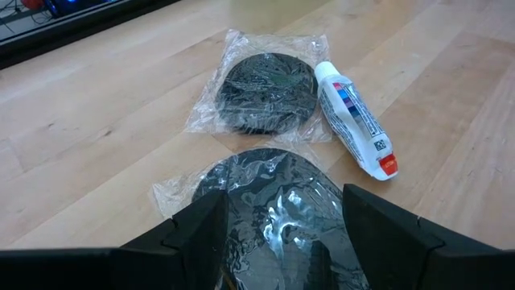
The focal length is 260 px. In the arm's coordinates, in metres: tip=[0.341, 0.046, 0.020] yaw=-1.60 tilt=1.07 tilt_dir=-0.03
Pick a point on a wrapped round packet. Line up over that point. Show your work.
Wrapped round packet: pixel (277, 210)
Going straight down, the gripper lands at: (281, 215)
Error right in the image ≈ -0.002 m
Error up in the image ≈ 0.003 m
Image right, in the arm's axes = (cos(yaw), sin(yaw)) = (cos(-1.60), sin(-1.60)) = (-0.029, -1.000)
Image up, in the arm's axes = (-sin(yaw), cos(yaw)) = (1.000, -0.029)
Move = error right × image right + error up × image up = -0.002 × (-0.029, -1.000) + 0.003 × (1.000, -0.029) = (0.003, 0.002) m
Goal = tip + move = (0.341, 0.046) + (0.003, 0.002) = (0.344, 0.048) m
Distance to move = √(0.003² + 0.002²) = 0.004 m
Lined up before the move (within 0.02 m)? 0.004 < 0.02, so yes
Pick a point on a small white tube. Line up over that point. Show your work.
Small white tube: pixel (353, 121)
Going straight down, the gripper lands at: (281, 215)
Error right in the image ≈ 0.042 m
Error up in the image ≈ 0.049 m
Image right, in the arm's axes = (cos(yaw), sin(yaw)) = (cos(-1.60), sin(-1.60)) = (-0.029, -1.000)
Image up, in the arm's axes = (-sin(yaw), cos(yaw)) = (1.000, -0.029)
Move = error right × image right + error up × image up = 0.042 × (-0.029, -1.000) + 0.049 × (1.000, -0.029) = (0.048, -0.043) m
Goal = tip + move = (0.341, 0.046) + (0.048, -0.043) = (0.389, 0.003) m
Distance to move = √(0.048² + (-0.043)²) = 0.064 m
Lined up before the move (within 0.02 m)? 0.064 ≥ 0.02, so no
